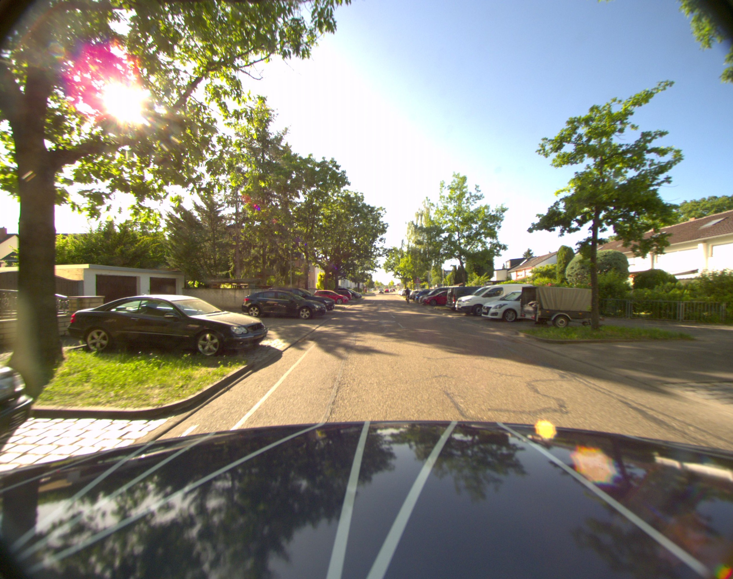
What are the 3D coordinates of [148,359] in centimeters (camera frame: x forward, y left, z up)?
(618, 526, -162)

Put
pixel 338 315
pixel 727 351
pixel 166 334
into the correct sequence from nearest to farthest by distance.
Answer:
pixel 166 334, pixel 727 351, pixel 338 315

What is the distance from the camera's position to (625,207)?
726cm

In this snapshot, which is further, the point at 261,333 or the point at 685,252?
the point at 685,252

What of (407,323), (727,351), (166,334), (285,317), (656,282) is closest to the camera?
(166,334)

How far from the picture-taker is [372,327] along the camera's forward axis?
36.3 ft

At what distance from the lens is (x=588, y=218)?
8.65m

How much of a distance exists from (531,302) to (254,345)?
11.0 meters

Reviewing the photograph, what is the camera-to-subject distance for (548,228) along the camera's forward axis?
29.5 ft

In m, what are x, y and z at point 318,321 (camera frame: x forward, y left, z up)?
(13.67, 2.66, -1.54)

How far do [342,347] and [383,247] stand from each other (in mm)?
31761

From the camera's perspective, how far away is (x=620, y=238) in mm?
8683

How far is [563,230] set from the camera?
329 inches

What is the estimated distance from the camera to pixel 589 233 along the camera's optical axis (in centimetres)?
817

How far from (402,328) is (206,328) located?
21.8 feet

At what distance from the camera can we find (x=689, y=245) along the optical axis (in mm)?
22055

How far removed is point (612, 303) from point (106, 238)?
116 ft

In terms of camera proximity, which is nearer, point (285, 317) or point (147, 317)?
point (147, 317)

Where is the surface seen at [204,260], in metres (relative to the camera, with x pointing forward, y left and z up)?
(18.91, 12.03, 2.34)

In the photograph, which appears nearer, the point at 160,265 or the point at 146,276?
the point at 146,276

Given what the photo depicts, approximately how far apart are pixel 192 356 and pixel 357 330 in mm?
5611

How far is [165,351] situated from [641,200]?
39.1ft

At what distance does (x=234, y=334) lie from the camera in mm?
6171
